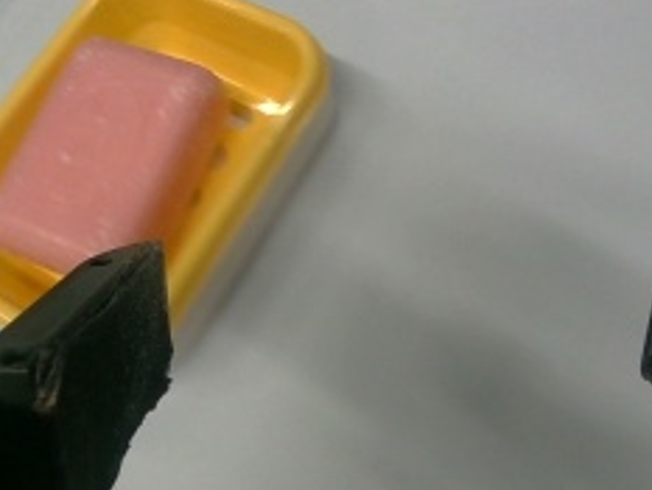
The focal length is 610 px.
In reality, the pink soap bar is 5.5 cm wide.
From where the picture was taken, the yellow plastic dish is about 22.2 cm away.
